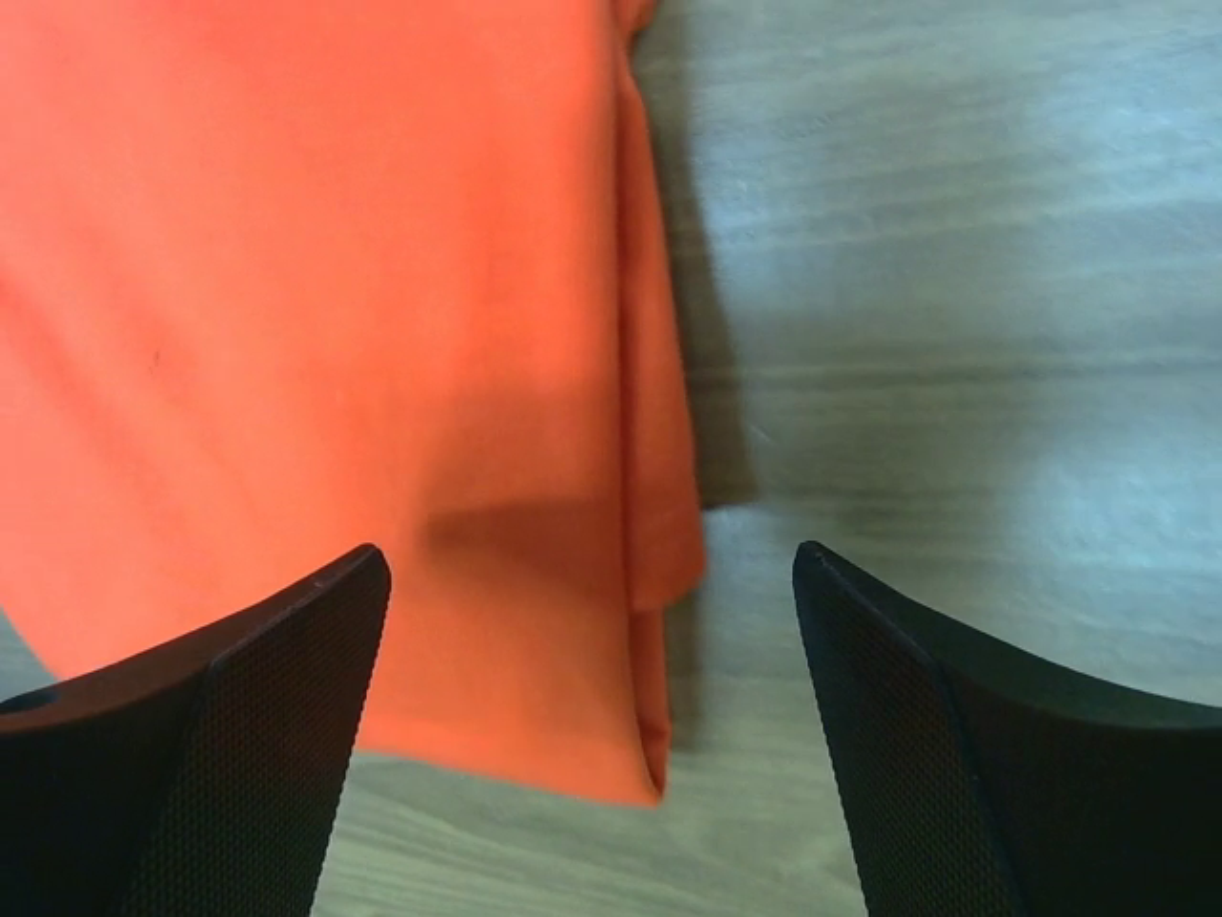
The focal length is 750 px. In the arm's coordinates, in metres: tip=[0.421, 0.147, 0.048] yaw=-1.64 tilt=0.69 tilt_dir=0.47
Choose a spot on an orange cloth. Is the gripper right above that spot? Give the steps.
Orange cloth: pixel (337, 287)
Going straight down, the gripper lands at: (592, 555)
Offset right in the picture: about -0.059 m
Offset up in the picture: about 0.052 m
Picture right, in the arm's axes = (cos(yaw), sin(yaw)) = (cos(-1.64), sin(-1.64)) = (-0.069, -0.998)
Picture up, in the arm's axes = (-sin(yaw), cos(yaw)) = (0.998, -0.069)
Move = offset right * picture right + offset up * picture up = -0.059 * (-0.069, -0.998) + 0.052 * (0.998, -0.069) = (0.056, 0.055) m
Target = tip + move = (0.421, 0.147) + (0.056, 0.055) = (0.477, 0.202) m
Distance to move = sqrt(0.056^2 + 0.055^2) = 0.078 m
Lined up (within 0.02 m)? 0.078 >= 0.02, so no
